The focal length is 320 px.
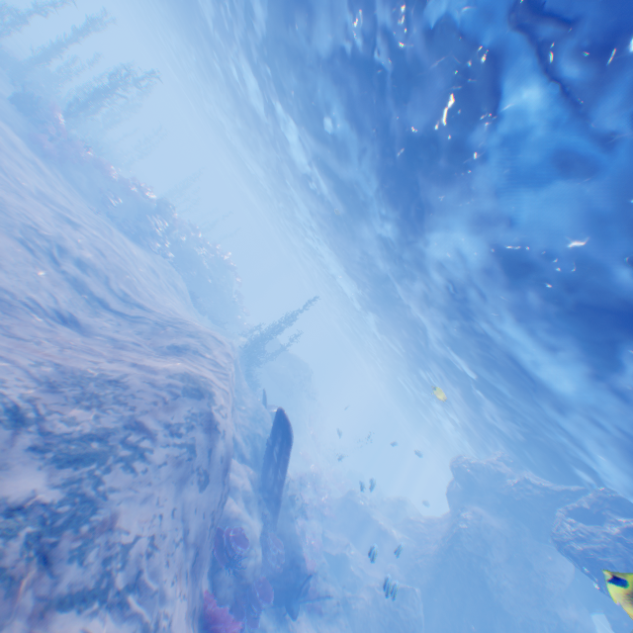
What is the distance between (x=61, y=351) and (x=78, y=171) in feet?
60.0

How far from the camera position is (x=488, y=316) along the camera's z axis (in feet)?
42.5

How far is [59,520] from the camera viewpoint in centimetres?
441

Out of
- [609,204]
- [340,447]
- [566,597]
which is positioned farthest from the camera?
[340,447]

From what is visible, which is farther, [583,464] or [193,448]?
[583,464]

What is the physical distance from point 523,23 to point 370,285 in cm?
1926

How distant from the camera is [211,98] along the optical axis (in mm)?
33719

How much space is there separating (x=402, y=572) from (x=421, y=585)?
165 centimetres

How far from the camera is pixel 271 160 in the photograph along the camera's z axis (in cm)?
2778

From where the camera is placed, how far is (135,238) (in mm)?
21969

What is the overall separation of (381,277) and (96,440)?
18.6 m

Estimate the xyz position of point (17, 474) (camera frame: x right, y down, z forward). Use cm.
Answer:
(-413, 218, 437)

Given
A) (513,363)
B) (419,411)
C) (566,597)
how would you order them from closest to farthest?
1. (513,363)
2. (566,597)
3. (419,411)

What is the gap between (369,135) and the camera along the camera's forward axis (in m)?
12.4

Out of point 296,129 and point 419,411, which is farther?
point 419,411

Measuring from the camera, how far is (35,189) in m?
13.9

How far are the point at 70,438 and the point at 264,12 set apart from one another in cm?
1724

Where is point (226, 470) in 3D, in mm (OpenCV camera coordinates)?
(-2299, 3906, 8039)

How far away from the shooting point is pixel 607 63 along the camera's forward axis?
17.0ft

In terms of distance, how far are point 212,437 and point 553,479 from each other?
62.9 feet

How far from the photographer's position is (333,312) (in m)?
53.4

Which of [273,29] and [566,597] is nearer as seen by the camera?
[273,29]

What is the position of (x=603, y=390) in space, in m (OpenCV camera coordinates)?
(8.89, 2.28, 9.80)
